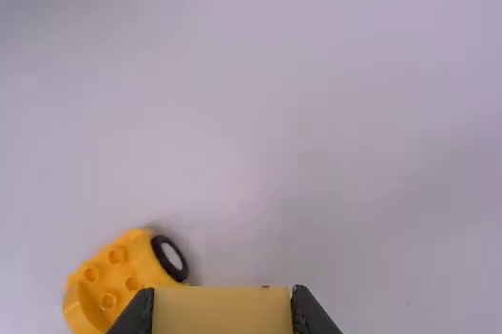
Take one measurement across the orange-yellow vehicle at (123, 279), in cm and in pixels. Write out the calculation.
True size ≈ 6.2 cm
Edges: (66, 318), (175, 245)
Size in the image = sqrt((175 - 66)^2 + (318 - 245)^2) = 131 px
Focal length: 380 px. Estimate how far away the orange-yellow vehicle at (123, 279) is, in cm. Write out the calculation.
Distance = focal length * true size / size in the image = 380 * 6.2 / 131 = 18.0 cm
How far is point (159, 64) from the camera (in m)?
0.209
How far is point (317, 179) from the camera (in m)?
0.191
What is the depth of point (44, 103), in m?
0.220
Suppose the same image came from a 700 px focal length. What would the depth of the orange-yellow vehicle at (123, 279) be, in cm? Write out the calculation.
Distance = focal length * true size / size in the image = 700 * 6.2 / 131 = 33.1 cm
